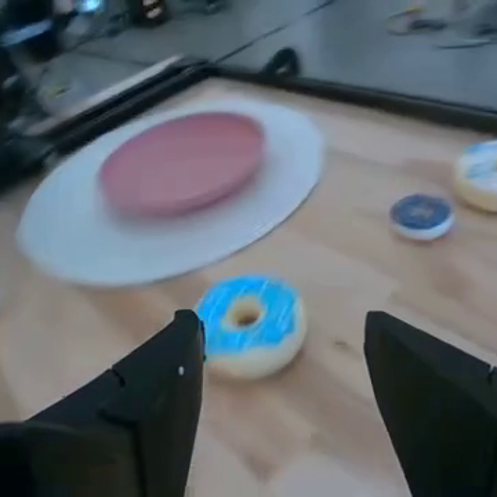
<question>what in-plane offset gets the end effector aligned with the blue donut at column 231, row 337 in the wrist cam view
[millimeters] Roughly is fine.</question>
<answer>left 19, then down 101</answer>
<question>How far do I shift left or right to line up with the blue-iced donut at column 251, row 318, in millimeters? Roughly is fine.</question>
<answer>left 4</answer>
<question>Suppose you drive the end effector forward by 210mm. Would you still come up short of the blue donut at column 231, row 337? (yes/no)</question>
<answer>no</answer>
